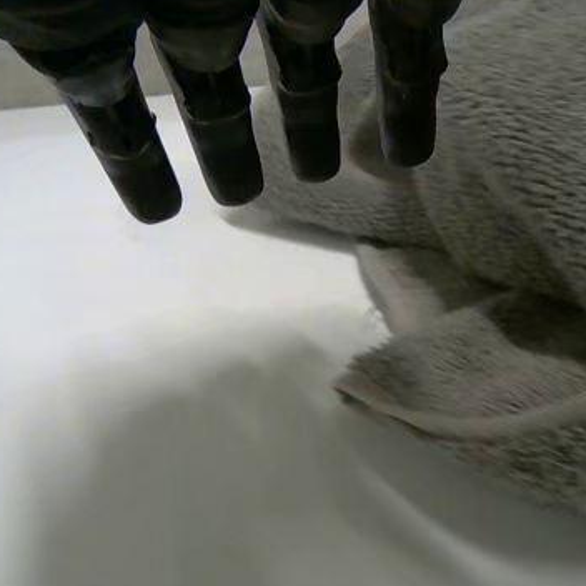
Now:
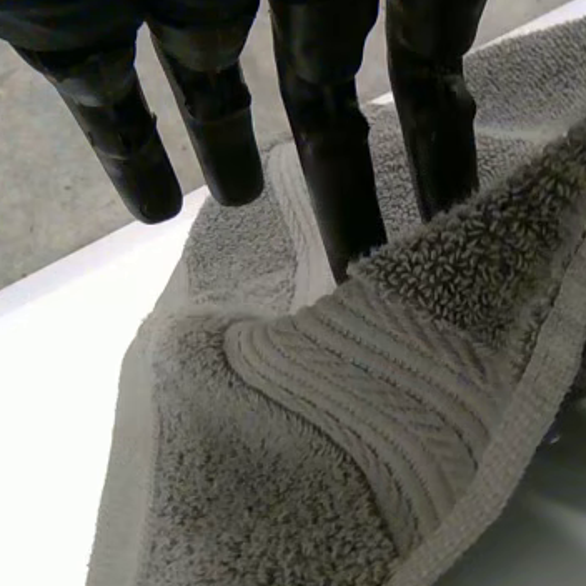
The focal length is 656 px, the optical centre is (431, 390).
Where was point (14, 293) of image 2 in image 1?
out of view
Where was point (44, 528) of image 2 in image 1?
out of view
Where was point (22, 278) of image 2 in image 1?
out of view
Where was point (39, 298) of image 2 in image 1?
out of view
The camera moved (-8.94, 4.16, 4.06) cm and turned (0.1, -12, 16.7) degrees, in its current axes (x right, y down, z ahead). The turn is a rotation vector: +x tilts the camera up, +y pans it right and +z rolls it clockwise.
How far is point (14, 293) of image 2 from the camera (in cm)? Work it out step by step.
Match in image 1: out of view, so can't triangulate
Estimated depth ≈ 52.8 cm
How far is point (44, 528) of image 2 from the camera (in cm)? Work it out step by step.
Match in image 1: out of view, so can't triangulate
Estimated depth ≈ 24.7 cm
